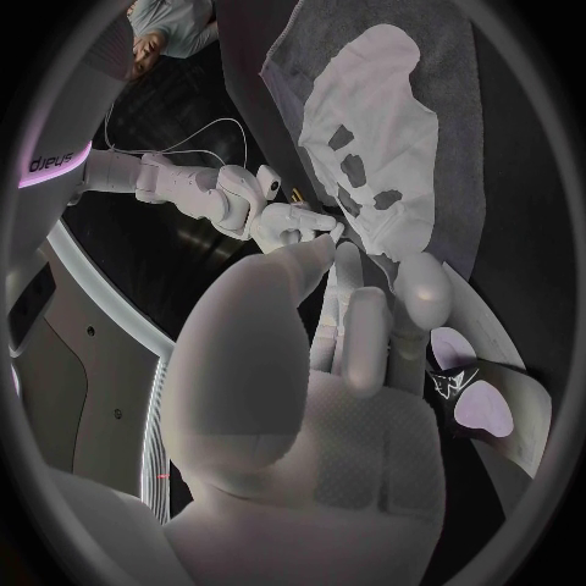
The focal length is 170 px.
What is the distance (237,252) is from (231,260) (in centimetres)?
7.5

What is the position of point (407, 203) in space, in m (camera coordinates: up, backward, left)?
(0.069, -0.125, -0.105)

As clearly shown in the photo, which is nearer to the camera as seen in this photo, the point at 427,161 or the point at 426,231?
the point at 427,161

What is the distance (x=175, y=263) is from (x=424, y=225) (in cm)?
149.6

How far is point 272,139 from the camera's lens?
1.262 ft

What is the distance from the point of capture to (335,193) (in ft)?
0.810

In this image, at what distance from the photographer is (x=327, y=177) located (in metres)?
0.241

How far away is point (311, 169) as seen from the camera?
10.82 inches

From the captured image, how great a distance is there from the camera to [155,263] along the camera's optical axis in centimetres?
105.5

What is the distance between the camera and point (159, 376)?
3.790 feet

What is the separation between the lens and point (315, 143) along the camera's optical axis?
0.202 m

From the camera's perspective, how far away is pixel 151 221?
2.941 feet

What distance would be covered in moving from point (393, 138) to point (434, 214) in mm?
59

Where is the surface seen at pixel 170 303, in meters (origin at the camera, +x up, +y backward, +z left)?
(-0.059, -1.269, 1.147)

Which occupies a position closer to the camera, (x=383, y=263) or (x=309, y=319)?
(x=383, y=263)

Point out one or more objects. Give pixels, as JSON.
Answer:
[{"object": "scissors", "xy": [470, 398]}]

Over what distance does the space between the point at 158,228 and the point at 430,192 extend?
1.450 metres

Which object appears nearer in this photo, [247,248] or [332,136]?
[332,136]
